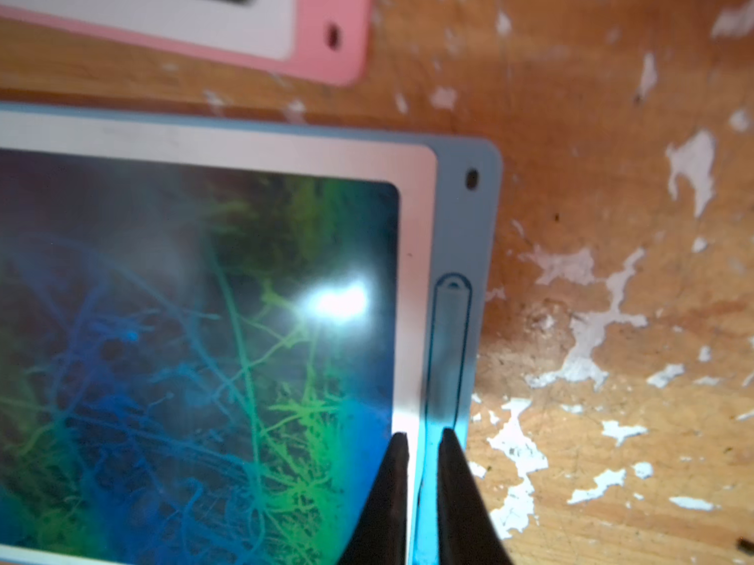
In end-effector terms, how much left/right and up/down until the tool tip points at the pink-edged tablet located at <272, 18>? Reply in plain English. To point right at the pink-edged tablet located at <272, 18>, I need to shift 3.6 cm left and 10.0 cm up.
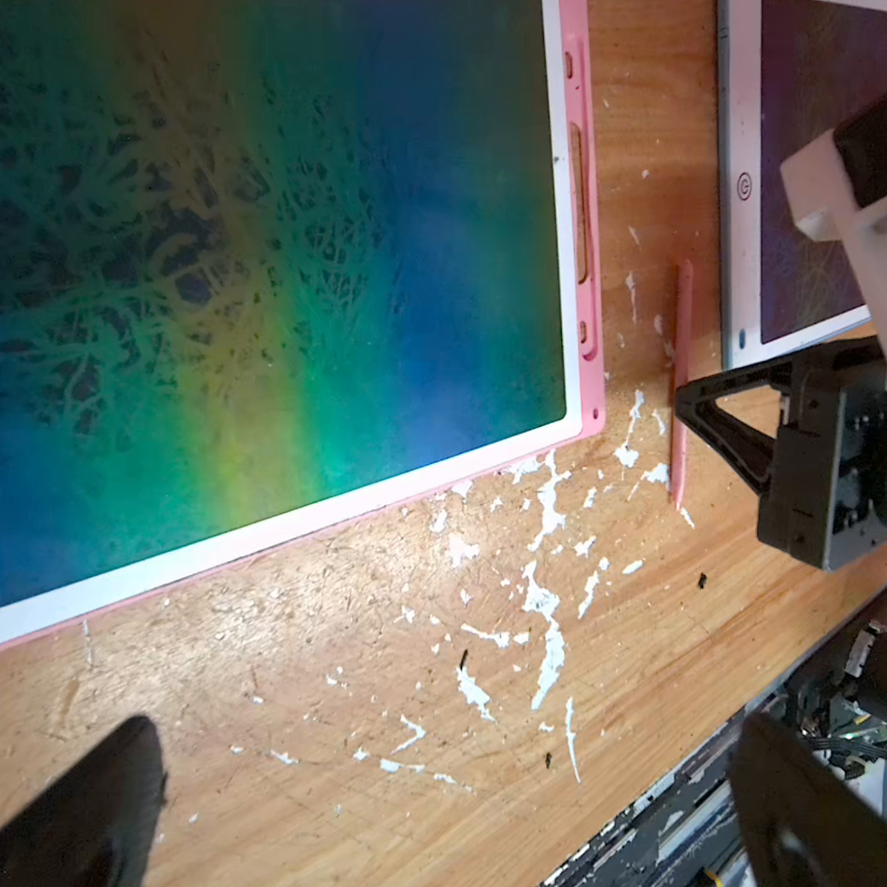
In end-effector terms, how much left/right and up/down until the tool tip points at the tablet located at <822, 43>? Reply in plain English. To point right at the tablet located at <822, 43>, I need to shift 20.9 cm right and 12.0 cm up.
